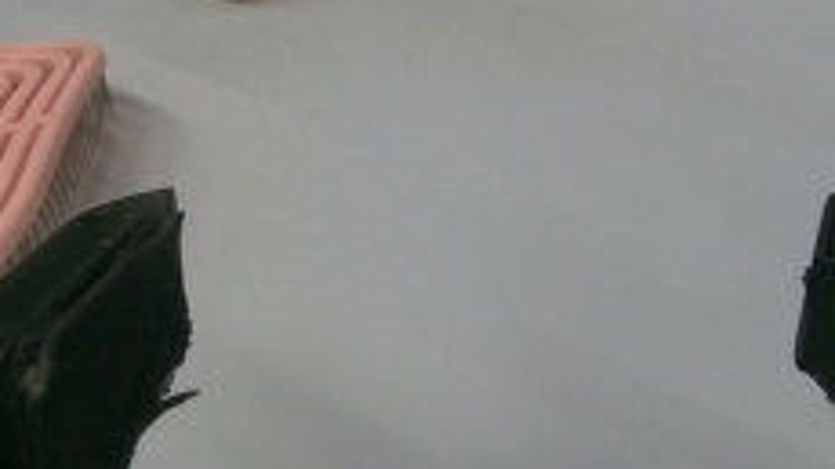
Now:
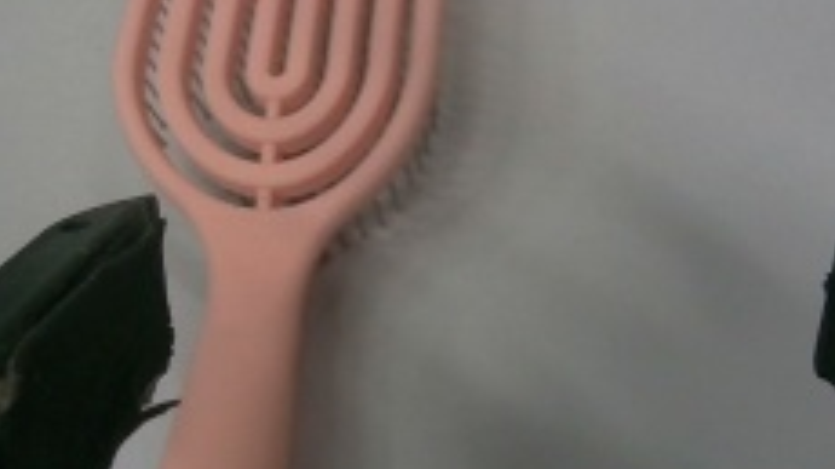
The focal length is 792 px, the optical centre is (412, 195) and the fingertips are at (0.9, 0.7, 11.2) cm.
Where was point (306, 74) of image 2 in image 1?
out of view
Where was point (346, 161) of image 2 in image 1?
out of view
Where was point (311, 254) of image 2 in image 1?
out of view
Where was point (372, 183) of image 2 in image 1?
out of view
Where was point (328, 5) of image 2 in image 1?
out of view
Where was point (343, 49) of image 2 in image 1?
out of view
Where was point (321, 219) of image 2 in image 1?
out of view
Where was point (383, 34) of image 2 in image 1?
[8, 164]
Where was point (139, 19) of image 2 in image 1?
out of view
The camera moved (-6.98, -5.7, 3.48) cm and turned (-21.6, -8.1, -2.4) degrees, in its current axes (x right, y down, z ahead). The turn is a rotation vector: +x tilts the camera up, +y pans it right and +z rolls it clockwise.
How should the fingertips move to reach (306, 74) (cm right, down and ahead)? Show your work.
Match in image 1: out of view, so can't triangulate
Depth by eye ≈ 17.1 cm
Right of the camera = (x - centre x) × depth / focal length = (306 - 412) × 17.1 / 792 = -2.3 cm
Down from the camera = (y - centre y) × depth / focal length = (74 - 195) × 17.1 / 792 = -2.6 cm
From the fingertips = (right, down, depth) - fingertips = (-2.3, -2.6, 17.1) - (0.9, 0.7, 11.2) = (-3.2, -3.3, 5.9) cm
Between the fingers? no
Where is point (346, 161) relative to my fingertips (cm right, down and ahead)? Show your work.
Match in image 1: out of view, so can't triangulate
Depth by eye ≈ 16.4 cm
Right of the camera = (x - centre x) × depth / focal length = (346 - 412) × 16.4 / 792 = -1.4 cm
Down from the camera = (y - centre y) × depth / focal length = (161 - 195) × 16.4 / 792 = -0.7 cm
From the fingertips = (right, down, depth) - fingertips = (-1.4, -0.7, 16.4) - (0.9, 0.7, 11.2) = (-2.3, -1.4, 5.2) cm
Between the fingers? no
